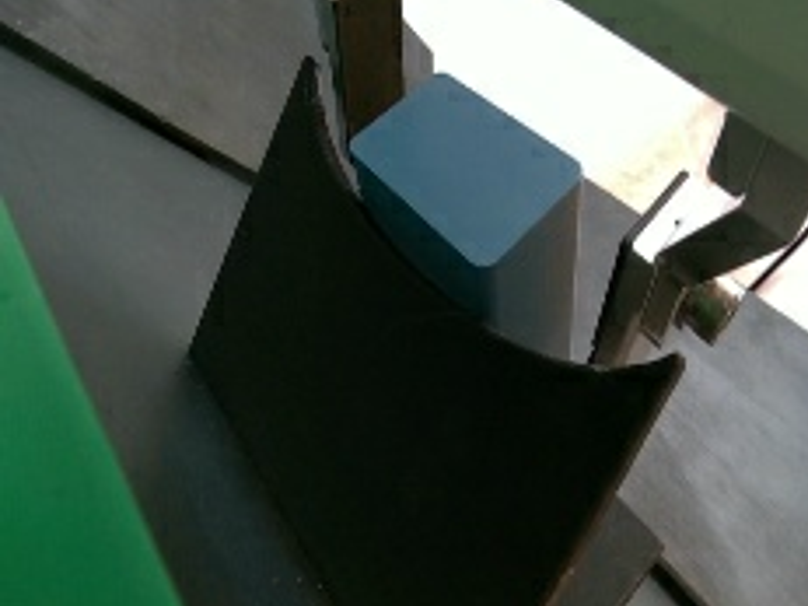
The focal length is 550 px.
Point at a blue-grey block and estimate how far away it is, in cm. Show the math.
Location: (484, 204)
Endpoints: (364, 130), (571, 268)
Size in pixels = sqrt((571 - 364)^2 + (268 - 130)^2) = 249 px
True size ≈ 5.6 cm
Depth = focal length * true size / size in pixels = 550 * 5.6 / 249 = 12.4 cm
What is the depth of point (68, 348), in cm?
13.1
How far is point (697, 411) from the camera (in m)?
0.346
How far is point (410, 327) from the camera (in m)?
0.121
